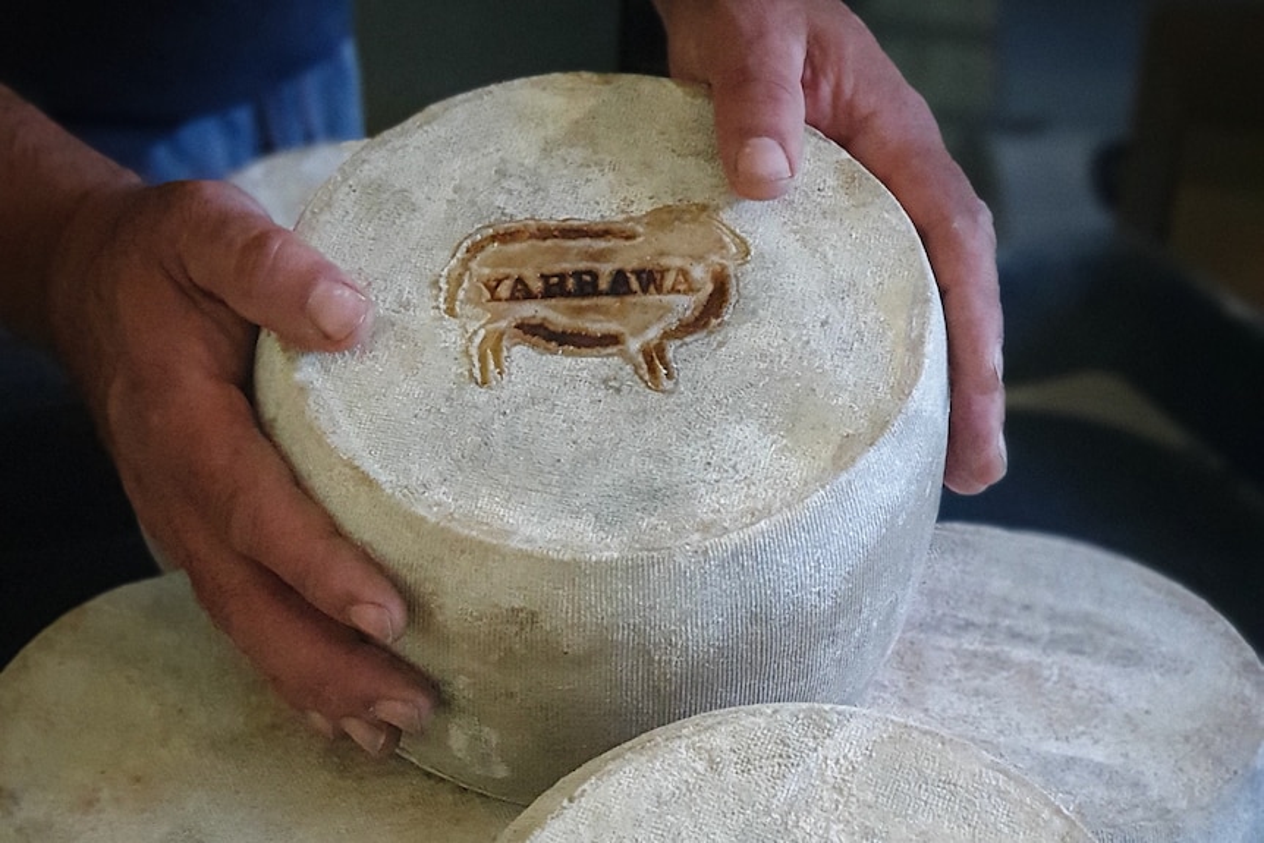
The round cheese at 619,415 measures 19.5 cm across.
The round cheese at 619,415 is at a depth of 66.2 cm.
